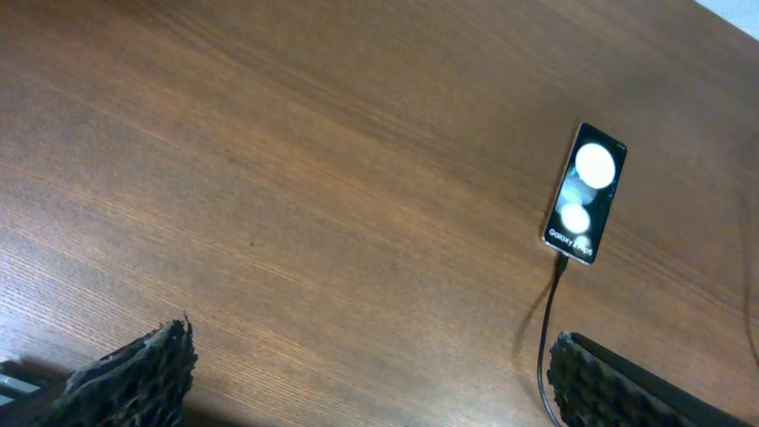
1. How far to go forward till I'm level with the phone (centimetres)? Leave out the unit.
33.4
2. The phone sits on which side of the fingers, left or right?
right
